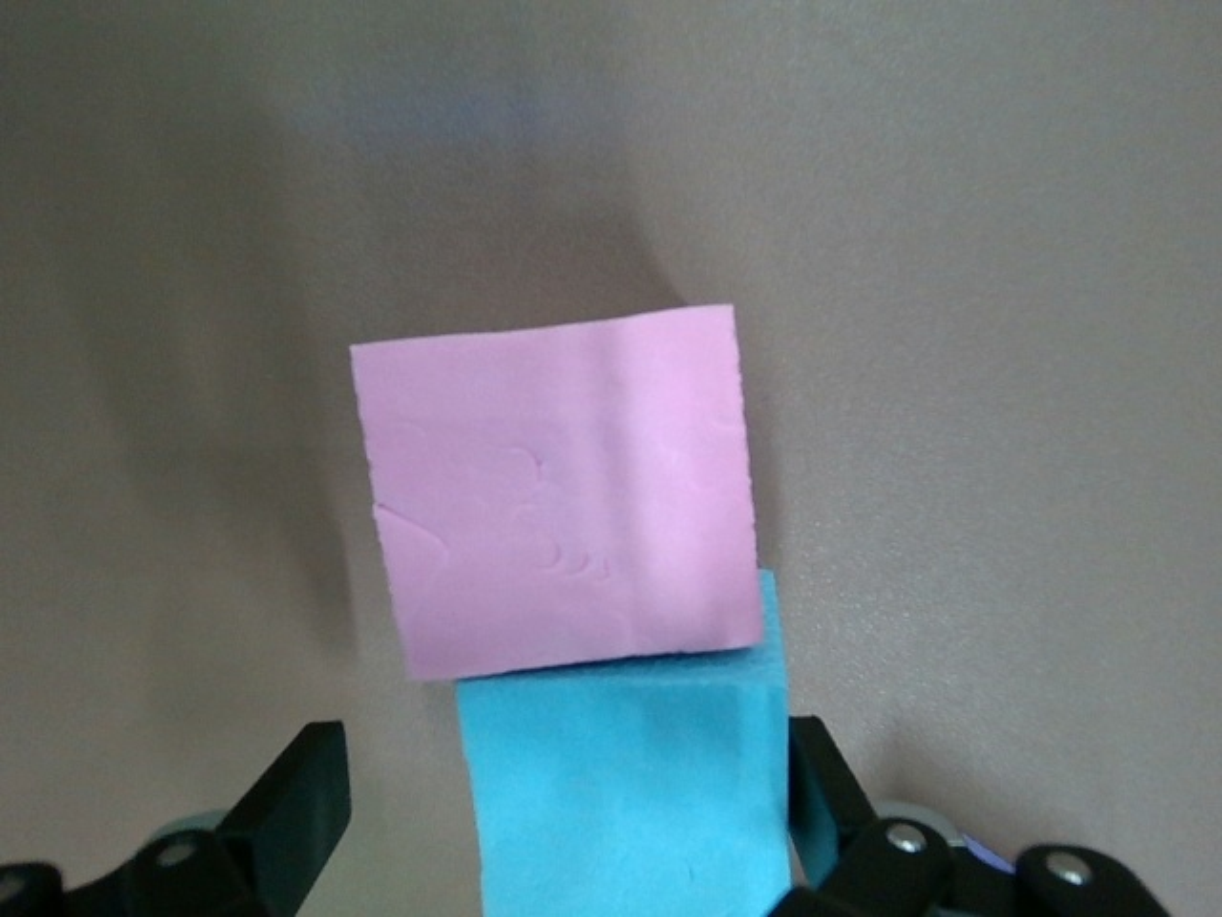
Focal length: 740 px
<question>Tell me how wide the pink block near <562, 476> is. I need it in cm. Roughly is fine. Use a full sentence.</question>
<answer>The width of the pink block near <562, 476> is 6 cm.</answer>
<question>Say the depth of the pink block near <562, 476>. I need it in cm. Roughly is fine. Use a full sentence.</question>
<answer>Relative to the camera, the pink block near <562, 476> sits at a depth of 12 cm.</answer>
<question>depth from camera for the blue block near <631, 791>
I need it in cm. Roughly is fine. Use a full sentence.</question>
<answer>The blue block near <631, 791> lies at roughly 13 cm from the camera.</answer>
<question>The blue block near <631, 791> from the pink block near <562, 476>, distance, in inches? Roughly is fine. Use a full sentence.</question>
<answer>The distance separating the blue block near <631, 791> and the pink block near <562, 476> is roughly 2 in.</answer>
